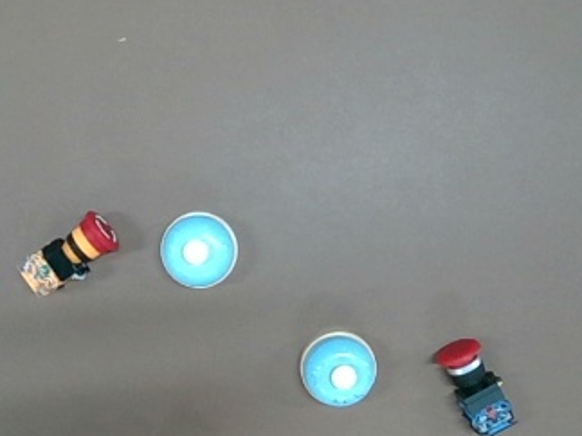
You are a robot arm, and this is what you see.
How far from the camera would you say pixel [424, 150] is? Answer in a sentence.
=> The distance between the camera and pixel [424, 150] comes out to 59.5 cm.
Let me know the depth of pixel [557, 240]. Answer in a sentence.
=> The scene depth at pixel [557, 240] is 60.0 cm.
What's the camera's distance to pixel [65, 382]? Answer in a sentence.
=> The distance from the camera to pixel [65, 382] is 58.3 cm.
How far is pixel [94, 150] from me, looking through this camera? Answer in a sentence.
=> The scene depth at pixel [94, 150] is 58.4 cm.
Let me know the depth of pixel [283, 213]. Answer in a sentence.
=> The depth of pixel [283, 213] is 59.1 cm.
